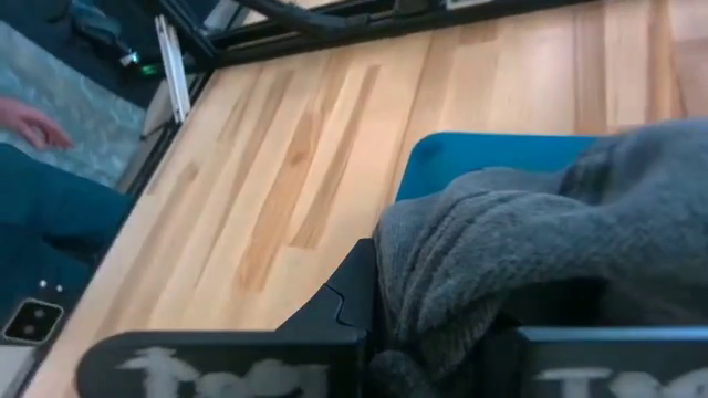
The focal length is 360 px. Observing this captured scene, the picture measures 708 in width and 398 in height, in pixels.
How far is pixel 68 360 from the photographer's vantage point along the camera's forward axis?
396 mm

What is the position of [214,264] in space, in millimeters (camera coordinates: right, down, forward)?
(-144, 68, 377)

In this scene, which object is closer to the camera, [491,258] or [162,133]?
[491,258]

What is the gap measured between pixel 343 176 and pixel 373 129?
0.197 feet

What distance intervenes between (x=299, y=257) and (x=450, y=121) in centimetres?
19.1

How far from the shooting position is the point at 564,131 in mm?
287

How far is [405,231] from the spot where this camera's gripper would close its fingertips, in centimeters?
2.1

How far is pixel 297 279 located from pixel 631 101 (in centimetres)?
30.8

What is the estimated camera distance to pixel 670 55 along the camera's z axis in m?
0.281

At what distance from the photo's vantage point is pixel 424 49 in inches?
15.94

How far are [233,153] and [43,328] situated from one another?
11.67 inches

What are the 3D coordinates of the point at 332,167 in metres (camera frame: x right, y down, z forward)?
(-0.019, -0.034, 0.375)

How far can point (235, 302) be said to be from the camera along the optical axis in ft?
1.117

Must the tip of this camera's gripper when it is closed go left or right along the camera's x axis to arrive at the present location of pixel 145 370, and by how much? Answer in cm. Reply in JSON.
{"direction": "left", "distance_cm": 3.0}

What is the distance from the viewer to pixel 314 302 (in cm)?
6.8

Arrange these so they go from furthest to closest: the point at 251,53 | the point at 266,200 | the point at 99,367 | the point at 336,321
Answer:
1. the point at 251,53
2. the point at 266,200
3. the point at 336,321
4. the point at 99,367

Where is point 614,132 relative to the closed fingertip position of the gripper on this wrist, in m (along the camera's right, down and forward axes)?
(0.189, -0.070, 0.161)

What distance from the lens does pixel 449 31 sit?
0.403 m

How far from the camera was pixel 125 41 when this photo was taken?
0.667m

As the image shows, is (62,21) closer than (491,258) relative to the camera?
No

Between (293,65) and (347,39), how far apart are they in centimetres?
8.6

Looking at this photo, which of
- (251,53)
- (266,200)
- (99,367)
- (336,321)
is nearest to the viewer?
(99,367)

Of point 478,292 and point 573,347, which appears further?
point 478,292

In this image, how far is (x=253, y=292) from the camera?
1.106 ft

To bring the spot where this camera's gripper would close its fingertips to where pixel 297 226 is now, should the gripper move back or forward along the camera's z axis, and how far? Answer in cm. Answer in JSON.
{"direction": "forward", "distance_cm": 24.6}

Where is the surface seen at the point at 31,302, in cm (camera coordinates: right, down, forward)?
(-36.3, 11.7, 40.5)

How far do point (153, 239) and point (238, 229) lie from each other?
0.134 metres
